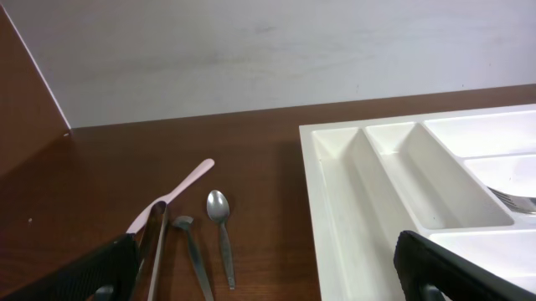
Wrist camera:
Question: left or right: which way does the white tray @ <400, 170> go to reach the spoon @ <216, 201>?
Answer: left

Question: In the direction the gripper is pointing, would moving 92 mm take the fingertips beyond the spoon @ <216, 201>?
Answer: no

